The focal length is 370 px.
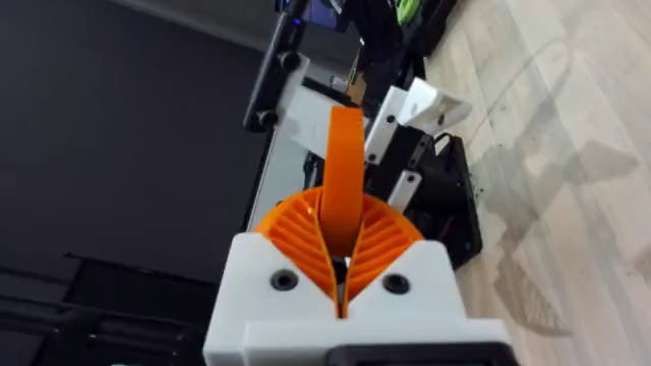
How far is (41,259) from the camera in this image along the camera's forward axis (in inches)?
73.62

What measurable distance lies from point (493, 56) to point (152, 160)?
2.27 m

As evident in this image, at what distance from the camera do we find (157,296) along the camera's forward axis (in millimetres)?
1693

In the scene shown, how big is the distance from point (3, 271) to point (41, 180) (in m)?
0.53

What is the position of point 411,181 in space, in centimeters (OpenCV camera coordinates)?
(8.0, 0.4, 36.4)

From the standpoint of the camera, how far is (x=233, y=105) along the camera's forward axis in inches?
111.37

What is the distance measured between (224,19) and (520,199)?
3339 mm

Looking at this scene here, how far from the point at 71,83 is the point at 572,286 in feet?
9.77

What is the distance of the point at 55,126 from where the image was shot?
2.28 meters

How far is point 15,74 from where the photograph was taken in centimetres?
238.9

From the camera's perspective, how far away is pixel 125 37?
283.6cm

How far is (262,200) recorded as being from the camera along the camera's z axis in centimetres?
252.6

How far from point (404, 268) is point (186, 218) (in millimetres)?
2269

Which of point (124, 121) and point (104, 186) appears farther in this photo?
point (124, 121)

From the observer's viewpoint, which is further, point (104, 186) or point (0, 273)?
point (104, 186)

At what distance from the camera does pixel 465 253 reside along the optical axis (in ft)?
1.51

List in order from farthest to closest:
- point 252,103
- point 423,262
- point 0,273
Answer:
point 0,273 → point 252,103 → point 423,262

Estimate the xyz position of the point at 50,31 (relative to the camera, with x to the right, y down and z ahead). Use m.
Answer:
(-1.992, -1.046, 2.646)

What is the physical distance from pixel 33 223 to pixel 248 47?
6.815 ft

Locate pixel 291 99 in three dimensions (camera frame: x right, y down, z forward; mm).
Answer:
(-39, -80, 379)

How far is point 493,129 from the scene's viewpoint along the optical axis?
488 millimetres

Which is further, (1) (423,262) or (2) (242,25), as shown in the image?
(2) (242,25)

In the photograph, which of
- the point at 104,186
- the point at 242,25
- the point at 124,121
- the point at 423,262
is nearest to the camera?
the point at 423,262
